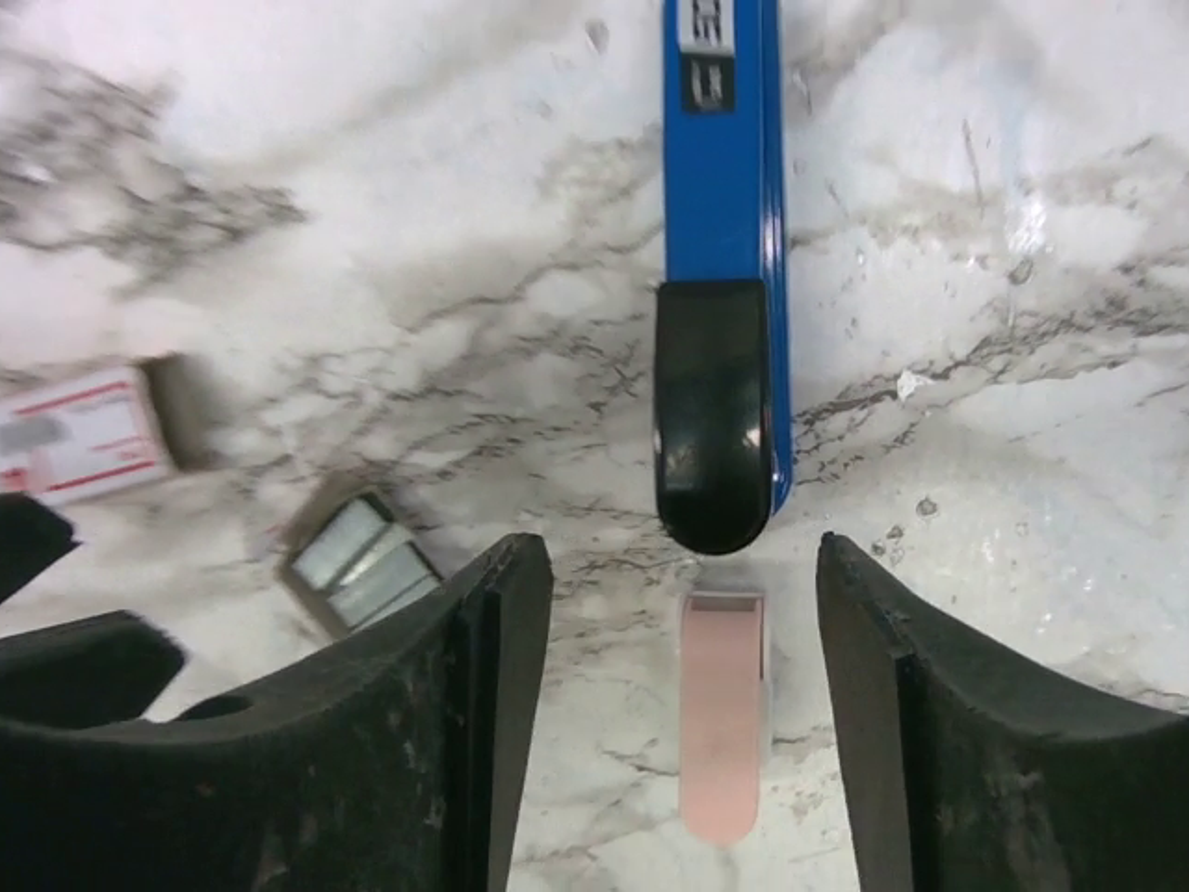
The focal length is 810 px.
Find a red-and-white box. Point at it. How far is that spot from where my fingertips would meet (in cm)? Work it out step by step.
Where the fingertips would meet: at (680, 553), depth ≈ 14.9 cm
Red-and-white box: at (65, 445), depth ≈ 25.1 cm
Forward = object depth - fingertip depth = 25.1 - 14.9 = 10.2 cm
Right of the fingertips ≈ -19.7 cm
Down from the fingertips ≈ -2.1 cm
Total distance = sqrt(forward^2 + right^2 + down^2) = sqrt(10.2^2 + (-19.7)^2 + (-2.1)^2) = 22.3 cm
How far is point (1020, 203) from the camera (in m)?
0.22
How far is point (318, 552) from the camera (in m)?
0.26
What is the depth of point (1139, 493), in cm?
23.3
